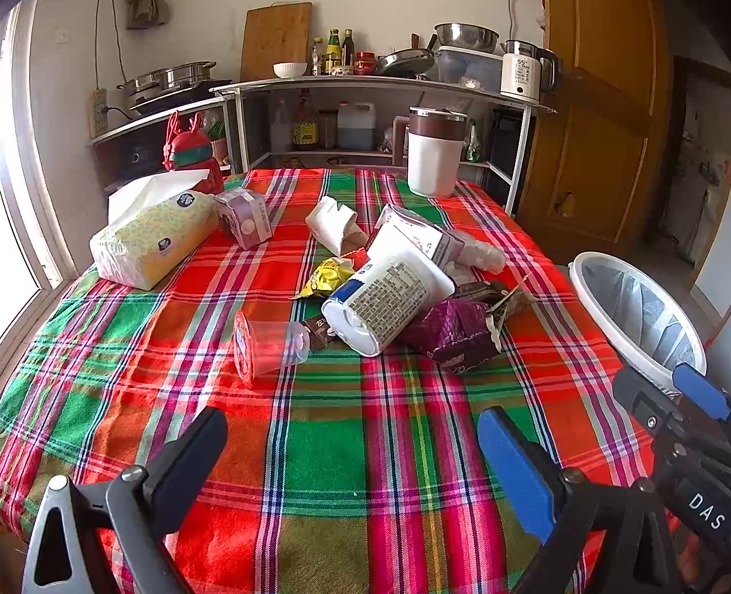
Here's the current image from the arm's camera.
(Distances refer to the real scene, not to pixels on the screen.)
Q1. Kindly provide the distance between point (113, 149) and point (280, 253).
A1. 139 cm

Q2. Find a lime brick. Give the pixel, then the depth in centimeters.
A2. No lime brick in view

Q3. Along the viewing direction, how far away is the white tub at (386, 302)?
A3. 18 cm

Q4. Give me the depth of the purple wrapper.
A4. 17 cm

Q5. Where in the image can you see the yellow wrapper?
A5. (328, 277)

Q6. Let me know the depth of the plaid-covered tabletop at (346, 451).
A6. 15 cm

